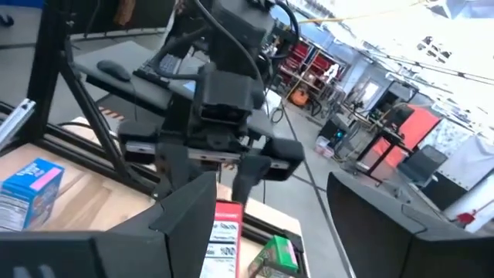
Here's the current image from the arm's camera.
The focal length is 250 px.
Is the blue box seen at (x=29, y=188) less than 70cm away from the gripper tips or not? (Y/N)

Y

